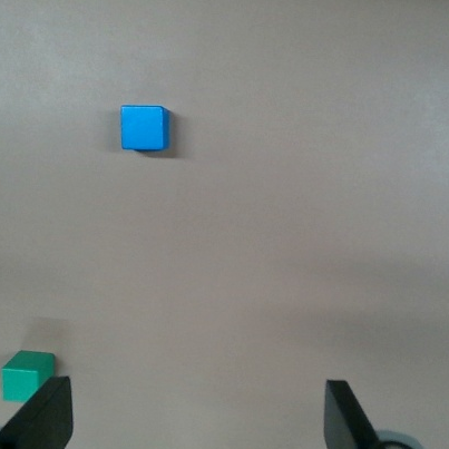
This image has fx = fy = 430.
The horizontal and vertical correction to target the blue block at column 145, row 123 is 3 inches left and 6 inches up.
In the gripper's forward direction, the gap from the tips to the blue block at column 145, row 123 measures 14 inches.
